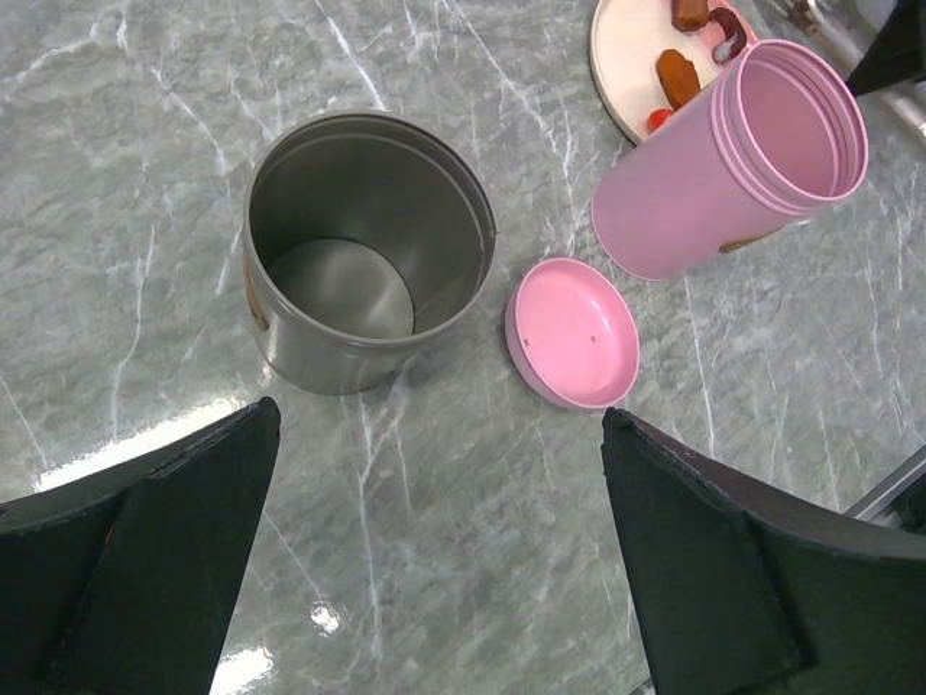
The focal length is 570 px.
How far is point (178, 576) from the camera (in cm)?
9.9
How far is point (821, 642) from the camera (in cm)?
6.1
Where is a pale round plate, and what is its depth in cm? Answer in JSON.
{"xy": [631, 29], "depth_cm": 50.9}
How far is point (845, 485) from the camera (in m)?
0.50
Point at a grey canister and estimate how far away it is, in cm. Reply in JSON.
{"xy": [368, 235], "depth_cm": 36.6}
